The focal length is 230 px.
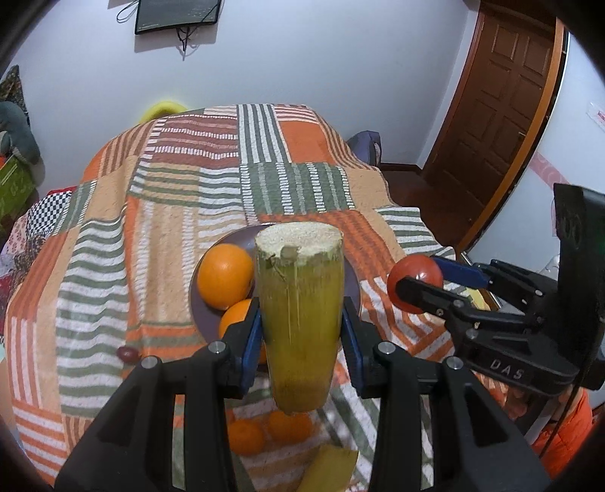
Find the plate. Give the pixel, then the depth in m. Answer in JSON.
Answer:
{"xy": [197, 303], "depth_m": 0.228}

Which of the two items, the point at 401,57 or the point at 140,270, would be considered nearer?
the point at 140,270

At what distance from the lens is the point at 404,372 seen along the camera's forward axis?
63mm

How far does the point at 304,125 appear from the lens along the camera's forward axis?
552mm

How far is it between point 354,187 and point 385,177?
151.4 centimetres

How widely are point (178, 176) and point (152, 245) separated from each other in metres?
0.155

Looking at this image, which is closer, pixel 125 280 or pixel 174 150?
pixel 125 280

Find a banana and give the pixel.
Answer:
(331, 469)

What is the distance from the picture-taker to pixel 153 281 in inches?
8.84

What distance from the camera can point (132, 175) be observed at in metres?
0.292

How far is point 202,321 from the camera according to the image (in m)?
0.216

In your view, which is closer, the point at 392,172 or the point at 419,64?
the point at 419,64

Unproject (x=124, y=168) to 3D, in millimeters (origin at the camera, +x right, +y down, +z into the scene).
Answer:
(-317, -133, 304)

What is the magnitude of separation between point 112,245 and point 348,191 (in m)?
0.448

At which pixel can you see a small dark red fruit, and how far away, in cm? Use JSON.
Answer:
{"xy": [127, 354], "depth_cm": 16.5}

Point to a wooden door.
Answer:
(499, 95)

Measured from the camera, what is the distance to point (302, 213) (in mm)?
413

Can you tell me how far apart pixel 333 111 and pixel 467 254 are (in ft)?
4.021

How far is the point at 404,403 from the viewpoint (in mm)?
50

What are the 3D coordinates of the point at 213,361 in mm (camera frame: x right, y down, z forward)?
(-31, 40, 68)

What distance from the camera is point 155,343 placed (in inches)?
7.17
